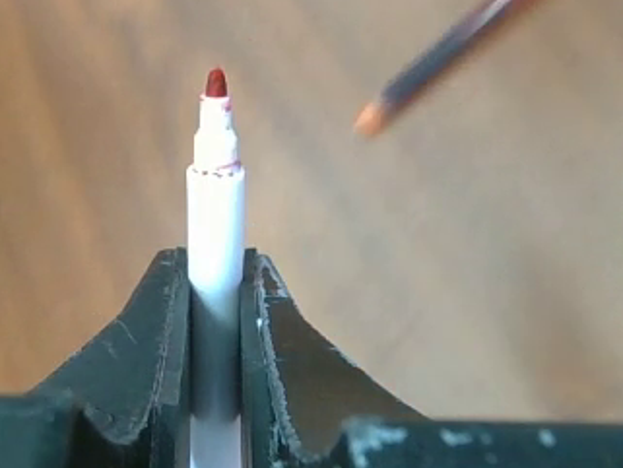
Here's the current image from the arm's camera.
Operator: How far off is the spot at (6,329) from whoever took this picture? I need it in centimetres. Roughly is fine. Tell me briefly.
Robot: About 37 cm from the camera.
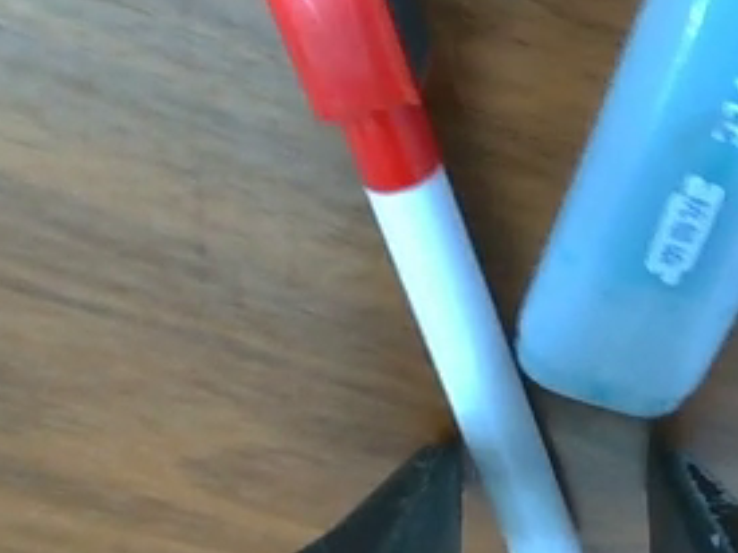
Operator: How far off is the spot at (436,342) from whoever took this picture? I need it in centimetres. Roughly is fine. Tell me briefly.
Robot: About 13 cm from the camera.
